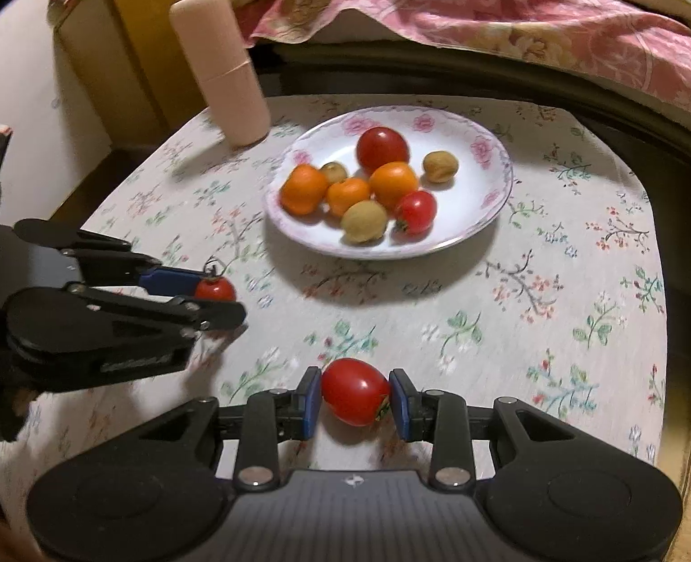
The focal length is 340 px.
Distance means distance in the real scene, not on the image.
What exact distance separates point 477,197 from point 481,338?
4.12 inches

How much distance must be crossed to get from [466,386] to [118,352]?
6.44 inches

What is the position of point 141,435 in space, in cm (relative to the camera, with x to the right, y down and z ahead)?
(-4.8, 3.5, 6.2)

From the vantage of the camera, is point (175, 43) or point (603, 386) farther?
point (175, 43)

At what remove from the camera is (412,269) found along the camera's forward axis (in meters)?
0.213

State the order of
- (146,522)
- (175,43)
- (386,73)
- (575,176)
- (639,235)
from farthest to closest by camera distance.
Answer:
(175,43) → (386,73) → (575,176) → (639,235) → (146,522)

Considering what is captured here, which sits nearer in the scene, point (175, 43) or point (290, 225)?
point (290, 225)

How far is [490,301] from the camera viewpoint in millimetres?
189

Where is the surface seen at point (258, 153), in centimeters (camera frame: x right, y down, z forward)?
(-9.4, -13.8, 33.7)

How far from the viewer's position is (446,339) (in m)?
0.181

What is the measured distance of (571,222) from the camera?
0.208 metres

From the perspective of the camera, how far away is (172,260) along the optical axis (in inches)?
10.49

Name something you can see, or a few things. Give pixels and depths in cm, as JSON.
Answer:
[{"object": "stemless tomato", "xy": [355, 391], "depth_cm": 12.8}, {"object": "pink ribbed cylinder", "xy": [225, 71], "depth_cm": 27.0}, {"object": "flowered tablecloth", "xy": [552, 327], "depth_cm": 16.9}]

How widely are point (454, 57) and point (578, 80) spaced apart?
0.393 ft

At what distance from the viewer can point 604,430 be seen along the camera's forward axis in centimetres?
12.6

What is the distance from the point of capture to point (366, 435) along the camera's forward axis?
0.524ft

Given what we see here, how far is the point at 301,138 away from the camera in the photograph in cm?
27.5

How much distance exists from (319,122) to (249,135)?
8.0 cm
